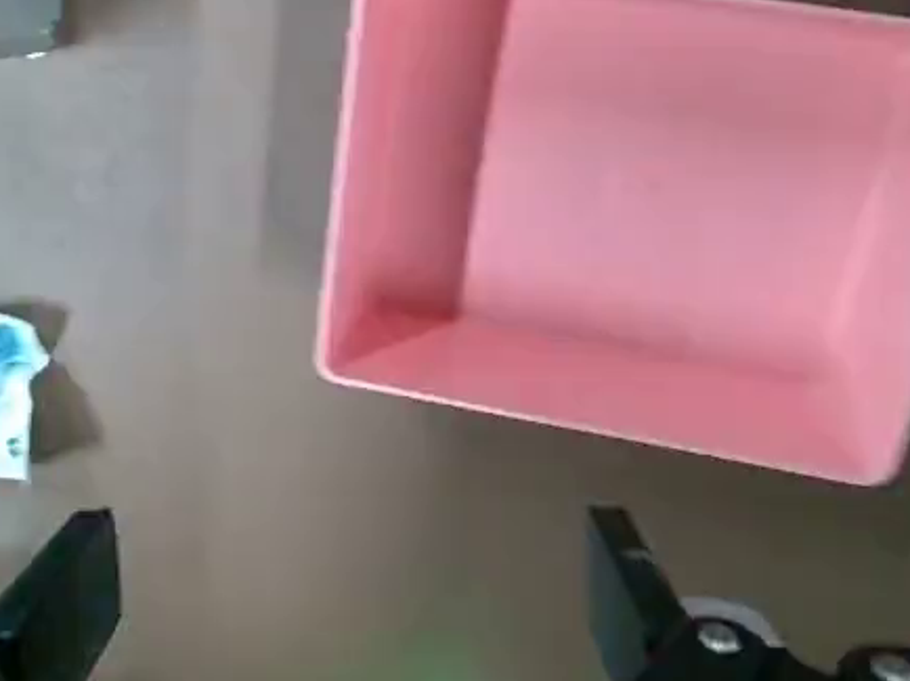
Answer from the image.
The pink box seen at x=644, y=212 sideways from the fingers: how far? -> Roughly 15.9 centimetres right for the pink box.
From the end effector's own viewpoint, up or down to point at the pink box? -> Go up to aim at the pink box.
Along the approach direction, how far is the pink box past the fingertips? -> Approximately 36.2 centimetres.
